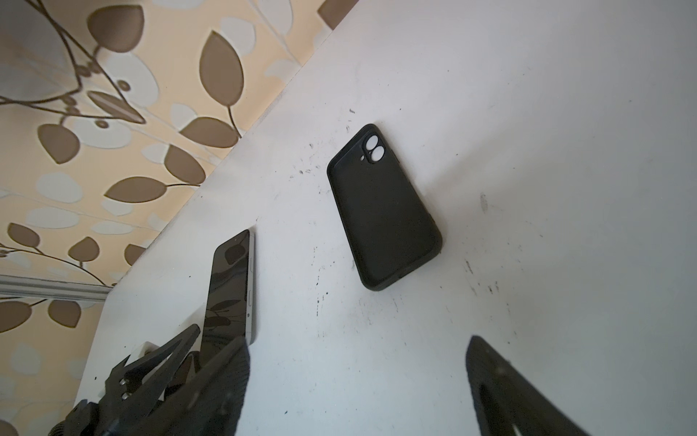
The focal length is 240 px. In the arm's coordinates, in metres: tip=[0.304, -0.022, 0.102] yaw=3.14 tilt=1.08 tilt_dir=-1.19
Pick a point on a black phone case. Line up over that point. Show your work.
Black phone case: pixel (393, 235)
Going straight down, the gripper lands at: (434, 351)
Error right in the picture ≈ -0.019 m
Error up in the picture ≈ 0.080 m
Picture right, in the arm's axes = (cos(yaw), sin(yaw)) = (cos(3.14), sin(3.14)) = (-1.000, 0.002)
Picture up, in the arm's axes = (-sin(yaw), cos(yaw)) = (-0.002, -1.000)
Move = error right × picture right + error up × picture up = -0.019 × (-1.000, 0.002) + 0.080 × (-0.002, -1.000) = (0.019, -0.080) m
Target = tip + move = (0.304, -0.022) + (0.019, -0.080) = (0.323, -0.102) m
Distance to move = √(0.019² + (-0.080)²) = 0.082 m
Lined up already (within 0.02 m)? 0.082 ≥ 0.02, so no
